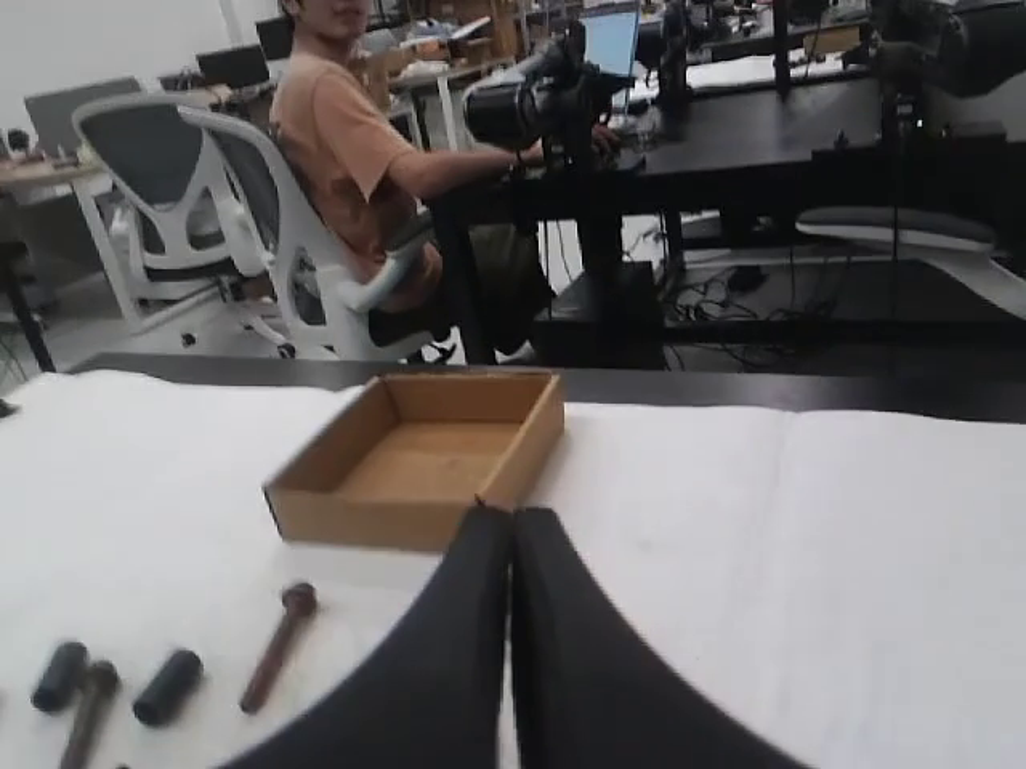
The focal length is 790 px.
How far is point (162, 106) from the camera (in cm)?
257.3
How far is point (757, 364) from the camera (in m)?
2.124
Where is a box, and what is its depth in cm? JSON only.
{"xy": [377, 523], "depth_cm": 47.3}
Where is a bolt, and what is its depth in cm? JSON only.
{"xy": [278, 644], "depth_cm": 41.1}
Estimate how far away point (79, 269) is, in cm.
446.4
